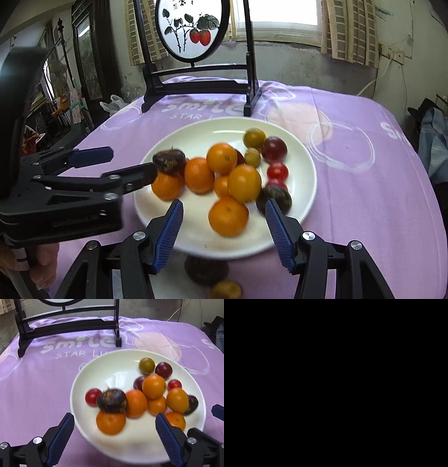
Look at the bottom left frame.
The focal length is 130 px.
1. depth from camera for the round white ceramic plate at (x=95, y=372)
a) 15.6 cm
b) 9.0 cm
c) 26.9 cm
c)
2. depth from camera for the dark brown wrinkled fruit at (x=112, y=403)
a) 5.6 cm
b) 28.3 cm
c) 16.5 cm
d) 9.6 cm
c)
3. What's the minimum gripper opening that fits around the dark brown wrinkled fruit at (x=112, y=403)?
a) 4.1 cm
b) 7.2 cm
a)
